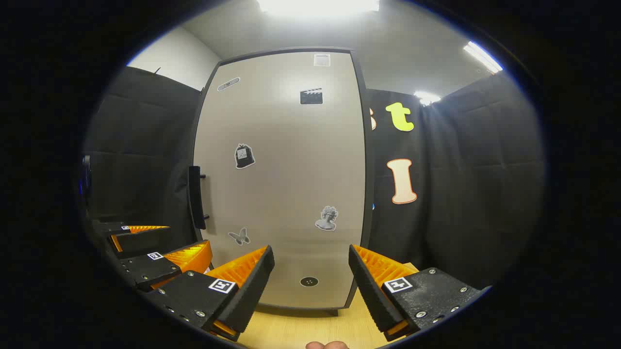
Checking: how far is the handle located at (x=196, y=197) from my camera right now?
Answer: Depth: 248 mm.
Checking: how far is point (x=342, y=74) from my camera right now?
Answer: Depth: 254 mm.
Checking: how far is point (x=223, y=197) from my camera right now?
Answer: Depth: 275 mm.
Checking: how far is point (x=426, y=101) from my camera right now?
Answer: Depth: 669 mm.
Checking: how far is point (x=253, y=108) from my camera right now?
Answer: Depth: 269 mm.
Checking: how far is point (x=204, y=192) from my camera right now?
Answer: Depth: 276 mm.
